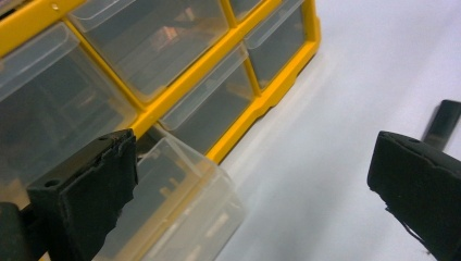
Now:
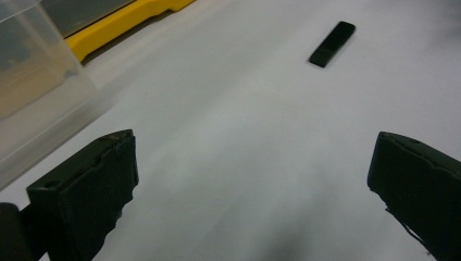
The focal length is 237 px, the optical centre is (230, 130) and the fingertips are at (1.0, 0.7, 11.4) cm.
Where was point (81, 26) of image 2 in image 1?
[212, 143]
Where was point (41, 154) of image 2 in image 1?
[210, 259]
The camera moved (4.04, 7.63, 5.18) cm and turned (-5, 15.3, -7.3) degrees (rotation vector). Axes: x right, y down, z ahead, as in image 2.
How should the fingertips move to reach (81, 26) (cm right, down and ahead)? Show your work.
In image 1: (212, 143)
Lens distortion: small
Corrected for the turn = (212, 143) rotated by (5, -15.3, 7.3) degrees = (145, 116)
Shift in y = 116 - 26 = 90 px
Pixels from centre = 116 - 130 = -14 px
Depth = (focal length * move down - pixels from centre * move ahead) / shift = (237 * 7.63 - (-14) * 5.18) / 90 = (1808.31 - (-72.52)) / 90 = 1880.83 / 90 = 20.9 cm
Right of the camera ~ -13.4 cm
Down from the camera ~ -9.3 cm
From the fingertips = (right, down, depth) - fingertips = (-13.4, -9.3, 20.9) - (1.0, 0.7, 11.4) = (-14.4, -10.0, 9.5) cm
Between the fingers? no
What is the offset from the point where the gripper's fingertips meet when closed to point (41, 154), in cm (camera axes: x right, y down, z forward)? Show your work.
In image 1: (210, 259)
Lens distortion: small
Corrected for the turn = (210, 259) rotated by (5, -15.3, 7.3) degrees = (130, 233)
Shift in x = 130 - 41 = 89 px
Pixels from centre = 130 - 230 = -100 px
Depth = (focal length * move right - pixels from centre * move ahead) / shift = (237 * 4.04 - (-100) * 5.18) / 89 = (957.48 - (-518)) / 89 = 1475.48 / 89 = 16.6 cm
Right of the camera ~ -13.4 cm
Down from the camera ~ 1.7 cm
From the fingertips = (right, down, depth) - fingertips = (-13.4, 1.7, 16.6) - (1.0, 0.7, 11.4) = (-14.4, 1.0, 5.2) cm
Between the fingers? no
